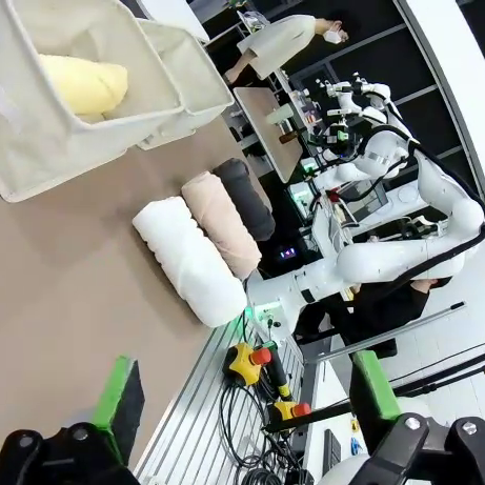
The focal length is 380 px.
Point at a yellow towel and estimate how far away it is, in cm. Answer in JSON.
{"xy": [93, 88], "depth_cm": 47.3}
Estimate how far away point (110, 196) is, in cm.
52.4
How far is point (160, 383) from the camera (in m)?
0.466
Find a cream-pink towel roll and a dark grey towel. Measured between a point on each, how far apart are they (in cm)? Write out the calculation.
Cream-pink towel roll: pixel (213, 207), depth ≈ 69.7 cm
Dark grey towel: pixel (234, 173), depth ≈ 84.6 cm
Difference in the image plane ≈ 10.5 cm
Depth difference = 84.6 − 69.7 = 14.9 cm
Total distance = √(difference in the image plane² + depth difference²) = √(10.5² + 14.9²) = 18.2 cm
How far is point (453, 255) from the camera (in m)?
0.875
